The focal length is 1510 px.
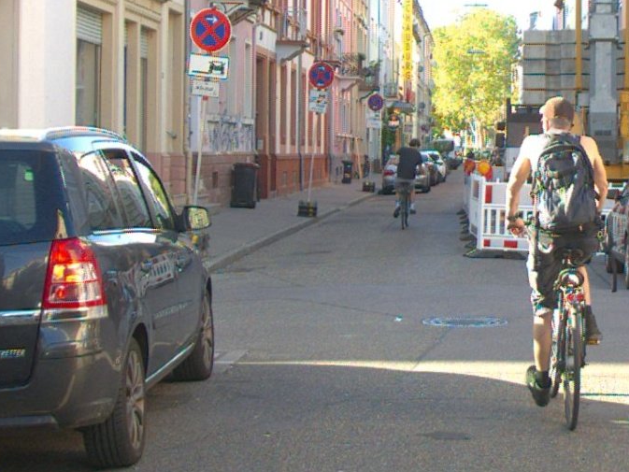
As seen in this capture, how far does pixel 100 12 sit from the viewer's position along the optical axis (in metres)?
24.7

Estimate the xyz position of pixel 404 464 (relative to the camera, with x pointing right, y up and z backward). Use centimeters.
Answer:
(43, -105, -736)

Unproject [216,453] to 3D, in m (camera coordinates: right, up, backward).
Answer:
(-0.47, -1.02, -7.64)

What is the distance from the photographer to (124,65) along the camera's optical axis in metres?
25.7

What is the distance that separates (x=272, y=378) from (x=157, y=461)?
297 cm

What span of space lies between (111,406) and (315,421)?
177 cm

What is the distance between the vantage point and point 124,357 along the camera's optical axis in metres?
7.22

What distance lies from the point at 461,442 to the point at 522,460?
0.57m

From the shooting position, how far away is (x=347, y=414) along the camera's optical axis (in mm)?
8935

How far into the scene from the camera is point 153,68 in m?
28.6

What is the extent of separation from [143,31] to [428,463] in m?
20.6

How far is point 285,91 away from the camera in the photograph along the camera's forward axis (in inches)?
1872

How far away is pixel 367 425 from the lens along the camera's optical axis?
8.51 m

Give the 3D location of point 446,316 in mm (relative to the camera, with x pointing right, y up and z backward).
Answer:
(1233, -719, -14169)

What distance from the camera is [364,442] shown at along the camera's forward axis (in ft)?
26.5

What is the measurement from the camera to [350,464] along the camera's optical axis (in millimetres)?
7416
